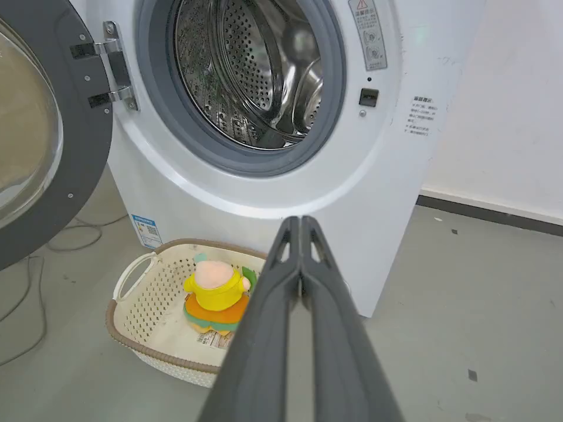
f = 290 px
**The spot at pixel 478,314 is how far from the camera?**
Close to 0.654 meters.

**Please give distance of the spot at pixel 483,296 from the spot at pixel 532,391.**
approx 0.222 meters

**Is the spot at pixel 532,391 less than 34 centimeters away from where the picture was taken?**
no

